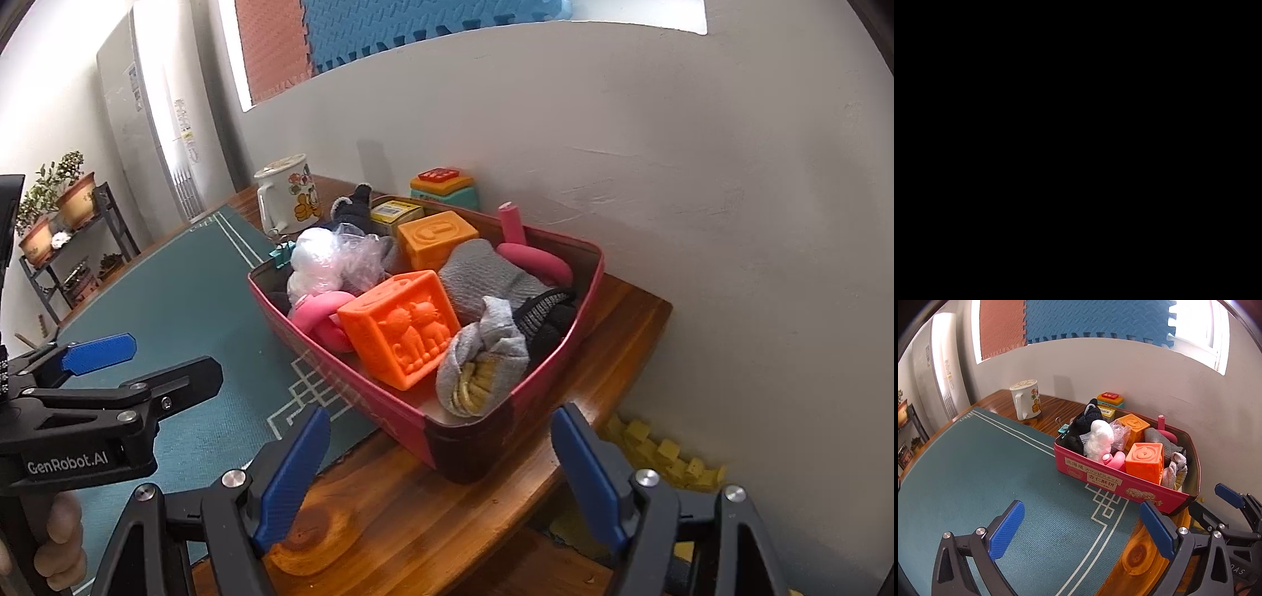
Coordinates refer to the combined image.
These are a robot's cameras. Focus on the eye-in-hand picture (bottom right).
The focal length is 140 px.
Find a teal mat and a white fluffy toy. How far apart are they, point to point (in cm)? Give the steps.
Teal mat: at (973, 464), depth ≈ 26.2 cm
White fluffy toy: at (1100, 440), depth ≈ 19.9 cm
Gap across the image ≈ 28.9 cm
Depth gap = 26.2 − 19.9 = 6.3 cm
Total distance = √(gap across the image² + depth gap²) = √(28.9² + 6.3²) = 29.6 cm
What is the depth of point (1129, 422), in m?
0.261
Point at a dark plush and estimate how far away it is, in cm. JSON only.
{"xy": [1088, 418], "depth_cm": 24.1}
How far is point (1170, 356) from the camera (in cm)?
19.8
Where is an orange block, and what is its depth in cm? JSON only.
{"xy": [1145, 460], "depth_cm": 18.0}
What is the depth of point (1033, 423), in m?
0.361
